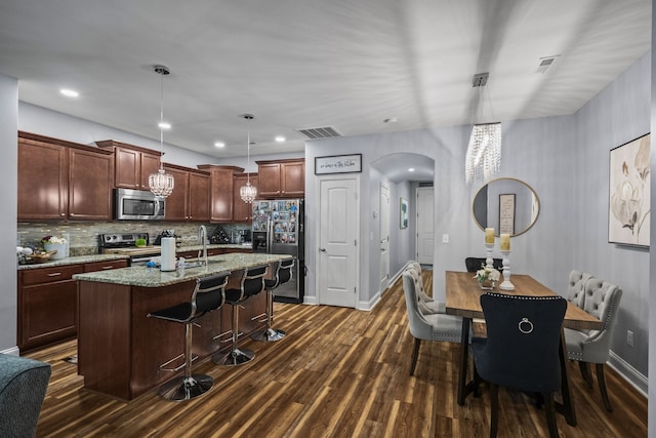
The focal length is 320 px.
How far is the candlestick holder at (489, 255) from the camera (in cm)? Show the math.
Opposite edges: (489, 242), (489, 268)
True size ~ 25.4 cm
Size in pixels = 268 - 242 = 26 px
Depth = focal length * true size / size in pixels = 320 * 25.4 / 26 = 312.6 cm
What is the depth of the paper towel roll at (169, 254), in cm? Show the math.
Opposite edges: (168, 237), (168, 271)
True size ~ 29.6 cm
Size in pixels = 271 - 237 = 34 px
Depth = focal length * true size / size in pixels = 320 * 29.6 / 34 = 278.6 cm
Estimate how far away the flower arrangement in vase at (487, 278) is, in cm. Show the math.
Opposite edges: (474, 276), (500, 276)
True size ~ 24.1 cm
Size in pixels = 500 - 474 = 26 px
Depth = focal length * true size / size in pixels = 320 * 24.1 / 26 = 296.6 cm
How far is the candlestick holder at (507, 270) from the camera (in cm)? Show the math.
Opposite edges: (507, 251), (507, 290)
True size ~ 35.5 cm
Size in pixels = 290 - 251 = 39 px
Depth = focal length * true size / size in pixels = 320 * 35.5 / 39 = 291.3 cm
